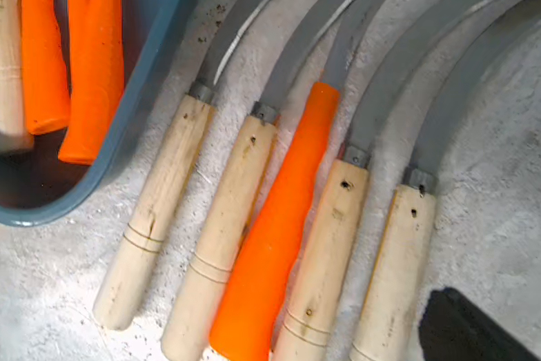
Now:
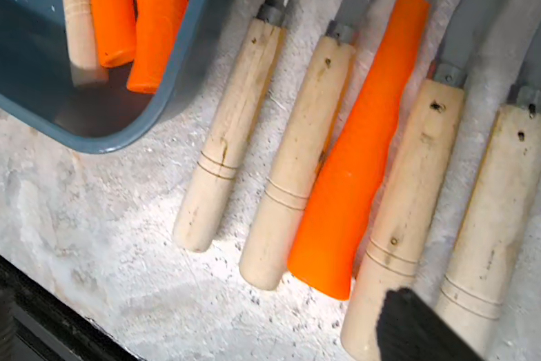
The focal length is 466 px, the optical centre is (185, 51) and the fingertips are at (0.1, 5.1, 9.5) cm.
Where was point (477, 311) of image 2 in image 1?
out of view
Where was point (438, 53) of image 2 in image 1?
[346, 136]
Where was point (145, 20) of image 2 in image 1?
[81, 90]
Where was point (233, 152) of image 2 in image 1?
[160, 224]
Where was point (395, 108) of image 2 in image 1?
[311, 185]
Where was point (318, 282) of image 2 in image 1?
[238, 356]
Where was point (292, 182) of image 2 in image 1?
[217, 255]
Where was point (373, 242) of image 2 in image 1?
[290, 314]
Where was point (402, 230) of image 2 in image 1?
[316, 301]
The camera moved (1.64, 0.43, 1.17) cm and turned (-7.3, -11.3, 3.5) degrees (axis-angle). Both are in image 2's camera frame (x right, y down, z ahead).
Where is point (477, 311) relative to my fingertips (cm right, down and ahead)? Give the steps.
Same point in image 1: out of view, so can't triangulate
Depth by eye ≈ 19.4 cm
Right of the camera ≈ 12.1 cm
Down from the camera ≈ 10.1 cm
From the fingertips = (right, down, depth) - fingertips = (12.1, 10.1, 19.4) - (0.1, 5.1, 9.5) = (12.0, 5.0, 9.9) cm
If I closed now, would that point be between the fingertips? no
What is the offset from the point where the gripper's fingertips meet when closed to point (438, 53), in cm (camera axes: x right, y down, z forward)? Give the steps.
Same point in image 1: (346, 136)
Lens distortion: small
With the camera's turn undone = (346, 136) rotated by (7.3, 11.3, -3.5) degrees = (458, 67)
Parallax in x = 458 - 438 = 20 px
Pixels from centre = 458 - 185 = 273 px
Depth = (focal length × move right - pixels from centre × move ahead) / parallax = (466 × 1.64 - 273 × 1.17) / 20 = (764.24 - 319.41) / 20 = 444.83 / 20 = 22.2 cm
Right of the camera = (x - centre x) × depth / focal length = (438 - 185) × 22.2 / 466 = 12.1 cm
Down from the camera = (y - centre y) × depth / focal length = (53 - 51) × 22.2 / 466 = 0.1 cm
From the fingertips = (right, down, depth) - fingertips = (12.1, 0.1, 22.2) - (0.1, 5.1, 9.5) = (12.0, -5.0, 12.7) cm
If I closed now, would that point be between the fingertips? no
